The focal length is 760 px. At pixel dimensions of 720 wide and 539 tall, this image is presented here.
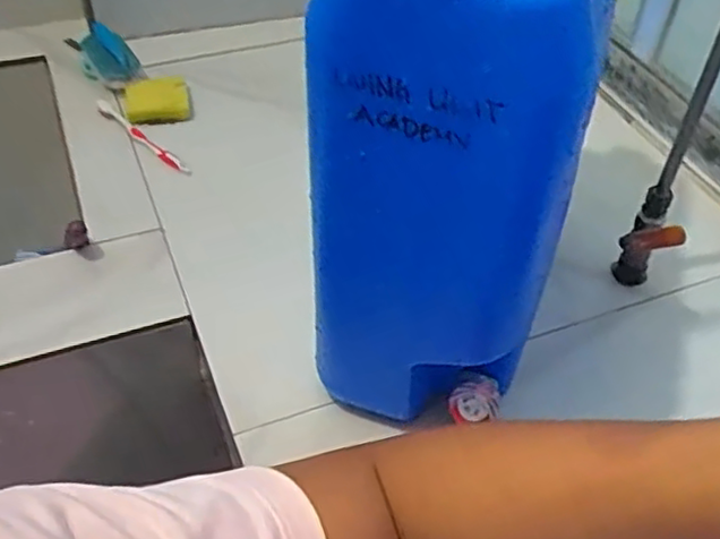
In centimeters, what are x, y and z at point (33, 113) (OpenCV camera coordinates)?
(-45.7, -21.8, 105.8)

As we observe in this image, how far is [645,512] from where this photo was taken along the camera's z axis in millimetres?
252

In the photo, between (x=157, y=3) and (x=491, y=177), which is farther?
(x=157, y=3)

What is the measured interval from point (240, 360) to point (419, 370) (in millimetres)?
626

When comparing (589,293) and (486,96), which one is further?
(589,293)

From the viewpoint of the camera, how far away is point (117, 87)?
96.6 cm

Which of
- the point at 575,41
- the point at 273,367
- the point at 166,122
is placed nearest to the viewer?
the point at 575,41

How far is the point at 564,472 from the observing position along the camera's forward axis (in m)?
0.272

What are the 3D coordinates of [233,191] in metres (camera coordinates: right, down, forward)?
(-0.168, -0.103, 1.003)

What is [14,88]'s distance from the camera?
1.049 metres

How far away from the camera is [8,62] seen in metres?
1.026

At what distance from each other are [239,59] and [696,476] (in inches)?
36.33

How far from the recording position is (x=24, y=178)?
3.665 ft

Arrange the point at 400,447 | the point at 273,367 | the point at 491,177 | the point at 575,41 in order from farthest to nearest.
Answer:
the point at 273,367 → the point at 491,177 → the point at 575,41 → the point at 400,447

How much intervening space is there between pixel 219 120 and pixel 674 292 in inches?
22.40

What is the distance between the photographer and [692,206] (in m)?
0.846

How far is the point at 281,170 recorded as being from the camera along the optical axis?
98.1 centimetres

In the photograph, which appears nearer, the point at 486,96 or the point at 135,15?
the point at 486,96

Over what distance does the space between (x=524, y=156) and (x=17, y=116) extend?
0.874 meters

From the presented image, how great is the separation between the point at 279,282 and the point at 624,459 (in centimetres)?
86.1

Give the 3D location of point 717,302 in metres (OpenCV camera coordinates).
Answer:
(0.360, 0.034, 0.763)

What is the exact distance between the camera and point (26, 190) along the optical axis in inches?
44.27

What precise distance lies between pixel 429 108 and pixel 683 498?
24.4cm
